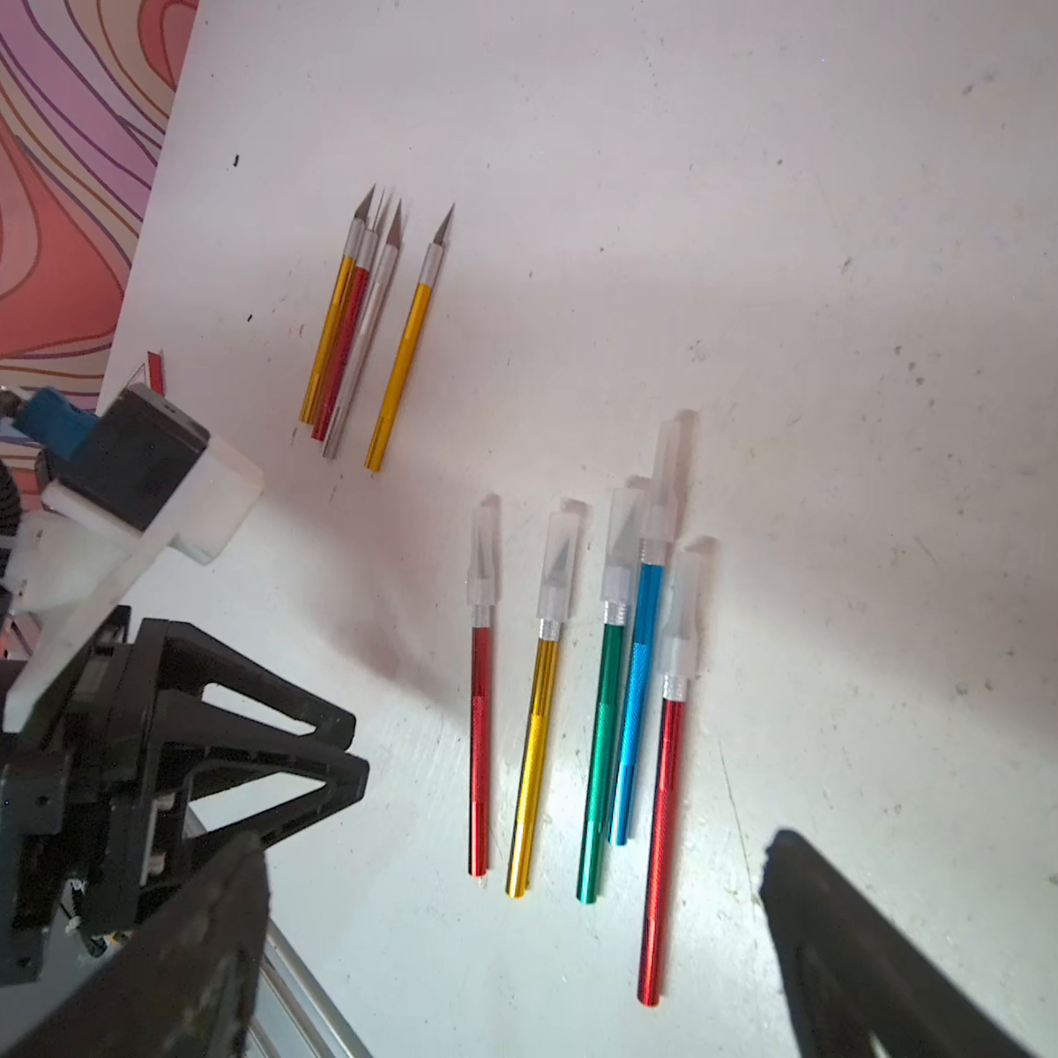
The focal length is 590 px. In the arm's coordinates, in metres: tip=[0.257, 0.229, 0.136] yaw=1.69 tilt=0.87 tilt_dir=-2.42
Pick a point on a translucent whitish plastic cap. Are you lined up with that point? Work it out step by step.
Translucent whitish plastic cap: pixel (663, 509)
Going straight down, the gripper lands at: (733, 766)
Gap right in the picture ≈ -0.016 m
Gap up in the picture ≈ 0.082 m
Picture right, in the arm's axes = (cos(yaw), sin(yaw)) = (cos(1.69), sin(1.69)) = (-0.119, 0.993)
Picture up, in the arm's axes = (-sin(yaw), cos(yaw)) = (-0.993, -0.119)
Move = gap right × picture right + gap up × picture up = -0.016 × (-0.119, 0.993) + 0.082 × (-0.993, -0.119) = (-0.080, -0.026) m
New position = tip + move = (0.257, 0.229) + (-0.080, -0.026) = (0.177, 0.203) m
Length of the move = √((-0.080)² + (-0.026)²) = 0.084 m
Lined up (within 0.02 m)? 0.084 ≥ 0.02, so no
